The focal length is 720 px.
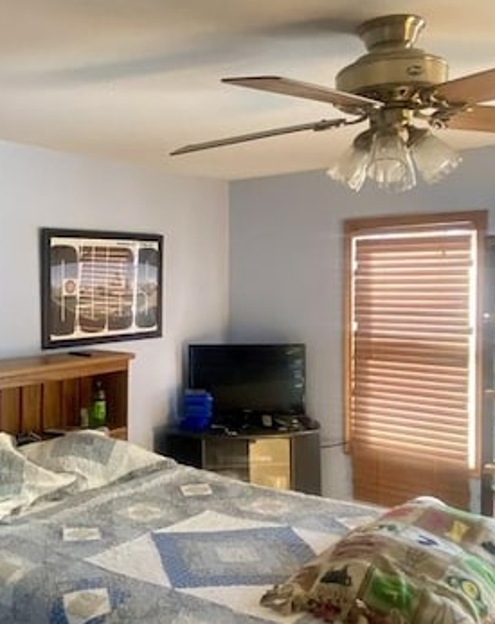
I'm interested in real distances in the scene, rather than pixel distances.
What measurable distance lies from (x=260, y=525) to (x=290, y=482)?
1.67 m

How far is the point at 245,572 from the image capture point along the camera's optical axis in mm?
2534

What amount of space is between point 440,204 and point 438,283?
0.46 meters

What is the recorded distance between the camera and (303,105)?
289 cm

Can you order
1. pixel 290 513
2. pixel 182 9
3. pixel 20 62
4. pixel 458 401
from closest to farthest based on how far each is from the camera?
pixel 182 9, pixel 20 62, pixel 290 513, pixel 458 401

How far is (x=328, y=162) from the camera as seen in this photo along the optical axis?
429 cm

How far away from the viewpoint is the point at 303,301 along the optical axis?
4869 millimetres

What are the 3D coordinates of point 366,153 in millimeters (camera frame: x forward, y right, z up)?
(1996, 328, 450)

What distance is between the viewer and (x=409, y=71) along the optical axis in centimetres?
178

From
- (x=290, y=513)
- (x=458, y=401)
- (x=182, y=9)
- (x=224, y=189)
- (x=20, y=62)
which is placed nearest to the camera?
(x=182, y=9)

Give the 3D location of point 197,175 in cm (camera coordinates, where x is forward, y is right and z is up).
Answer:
(480, -35, 95)

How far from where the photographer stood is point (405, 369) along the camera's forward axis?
450cm

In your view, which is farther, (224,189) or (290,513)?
(224,189)

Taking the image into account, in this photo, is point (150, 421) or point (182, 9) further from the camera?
point (150, 421)

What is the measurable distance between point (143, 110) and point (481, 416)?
90.9 inches

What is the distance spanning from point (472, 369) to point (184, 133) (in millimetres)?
2086

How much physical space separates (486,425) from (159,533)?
1882mm

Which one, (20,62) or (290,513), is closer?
(20,62)

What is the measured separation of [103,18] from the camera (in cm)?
178

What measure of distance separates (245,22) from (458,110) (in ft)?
2.07

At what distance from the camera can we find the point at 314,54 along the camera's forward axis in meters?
2.20

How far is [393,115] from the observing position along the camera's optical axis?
193cm

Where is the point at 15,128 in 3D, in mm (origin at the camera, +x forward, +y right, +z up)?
(3190, -1091, 862)
